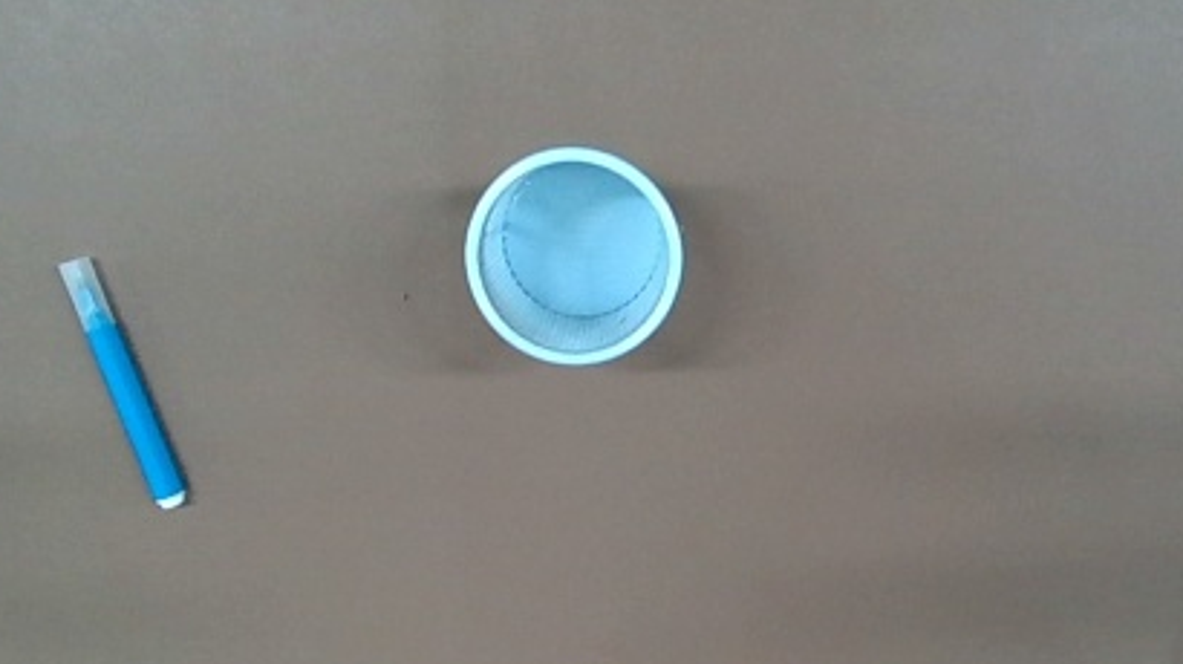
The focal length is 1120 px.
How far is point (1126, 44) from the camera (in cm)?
53.7
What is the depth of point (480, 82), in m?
0.54
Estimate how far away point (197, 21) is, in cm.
52.5
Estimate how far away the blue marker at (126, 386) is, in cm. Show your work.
Real span: about 13.2 cm
Edges: (75, 261), (176, 506)
Span in the image = sqrt((176 - 75)^2 + (506 - 261)^2) = 265 px
Depth = focal length * real span / span in the image = 1120 * 13.2 / 265 = 55.8 cm
